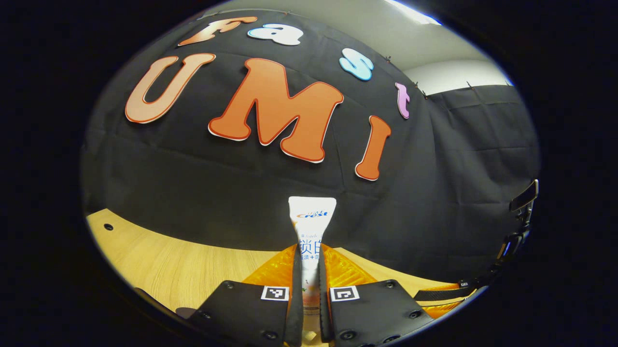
Question: In this photo, does the white toothpaste tube at (312, 226) lie less than 300 mm from the point the shot was taken from? Write 1 for yes and 0 for no.
Answer: 1

Question: Is point (428, 144) nearer to the camera than point (321, 110), or the other way round?
Answer: Point (321, 110).

Question: Estimate how far from the lens point (246, 231) is.
Answer: Approximately 449 mm.

Question: Is point (217, 253) nearer than 610 mm to the camera or not? Write 1 for yes and 0 for no.
Answer: 1

Question: Judging from the image, how far is the white toothpaste tube at (312, 226) from point (209, 242)?
Answer: Best guess: 468 mm.

Question: Check if point (298, 288) is closer to camera than point (318, 162). Write 1 for yes and 0 for no.
Answer: 1

Question: Roughly how far is point (298, 288) from point (321, 110) in the actual scene?
Answer: Around 516 mm, point to point.

Question: At what distance from the camera does point (209, 242) appear?
Answer: It's 390 mm away.

